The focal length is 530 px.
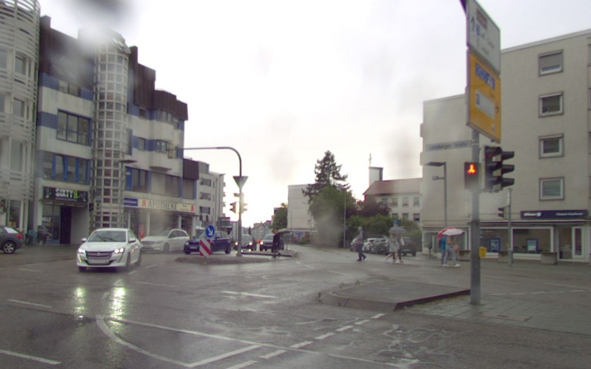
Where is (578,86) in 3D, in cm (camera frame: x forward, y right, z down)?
(3741, 1784, -607)

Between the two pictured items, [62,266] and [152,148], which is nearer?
[62,266]

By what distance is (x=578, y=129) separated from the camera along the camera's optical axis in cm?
3715

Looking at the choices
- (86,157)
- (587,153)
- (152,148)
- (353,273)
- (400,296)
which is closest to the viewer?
(400,296)

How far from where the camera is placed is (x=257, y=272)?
18.8 meters

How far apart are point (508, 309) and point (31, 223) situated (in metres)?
35.6

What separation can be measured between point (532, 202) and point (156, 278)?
1188 inches

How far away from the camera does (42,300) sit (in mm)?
10214

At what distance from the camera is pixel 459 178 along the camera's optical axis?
5112 centimetres

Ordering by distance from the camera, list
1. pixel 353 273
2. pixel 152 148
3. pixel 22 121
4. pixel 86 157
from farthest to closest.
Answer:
pixel 152 148
pixel 86 157
pixel 22 121
pixel 353 273

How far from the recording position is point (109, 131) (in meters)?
41.9

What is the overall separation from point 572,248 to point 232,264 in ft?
95.2

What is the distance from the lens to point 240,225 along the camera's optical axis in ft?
90.2

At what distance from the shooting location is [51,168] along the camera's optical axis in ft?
126

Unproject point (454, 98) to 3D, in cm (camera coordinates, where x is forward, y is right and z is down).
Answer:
(5204, 1442, -771)

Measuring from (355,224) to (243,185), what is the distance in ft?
167

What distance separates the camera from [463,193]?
166ft

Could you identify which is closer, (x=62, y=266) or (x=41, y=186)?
(x=62, y=266)

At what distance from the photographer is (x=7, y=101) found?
33450 millimetres

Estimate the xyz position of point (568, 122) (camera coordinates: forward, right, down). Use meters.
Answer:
(37.54, 17.38, -3.82)

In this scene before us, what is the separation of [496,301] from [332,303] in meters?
3.48

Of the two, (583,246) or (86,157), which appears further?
(86,157)

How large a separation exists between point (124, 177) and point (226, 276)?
74.7ft
